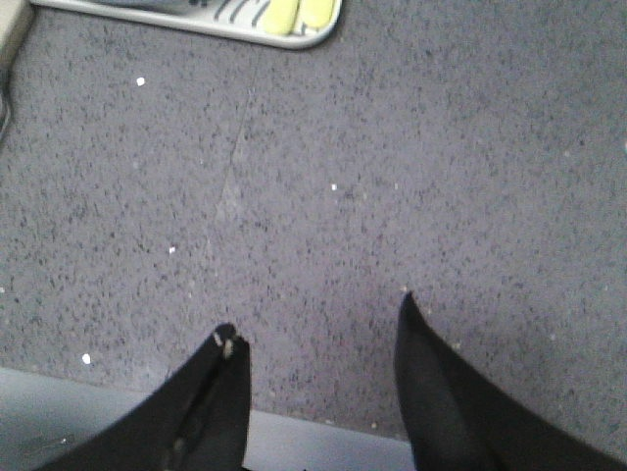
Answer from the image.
Pick the nearer of point (483, 26) and point (107, 305).

point (107, 305)

depth of point (231, 180)

32 cm

I'd like the distance from the camera to point (94, 60).

35 cm

how far away is point (119, 251) from the camera in this shot

30 cm

i need the depth for point (612, 211)

32 cm

